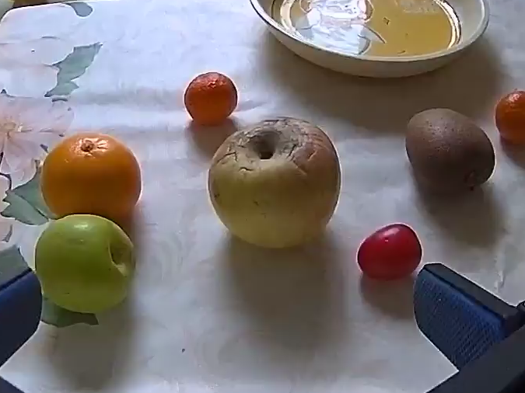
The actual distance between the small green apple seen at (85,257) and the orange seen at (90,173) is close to 6 cm.
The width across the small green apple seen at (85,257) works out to 5 cm.
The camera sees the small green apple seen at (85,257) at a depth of 27 cm.
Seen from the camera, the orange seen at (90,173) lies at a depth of 31 cm.
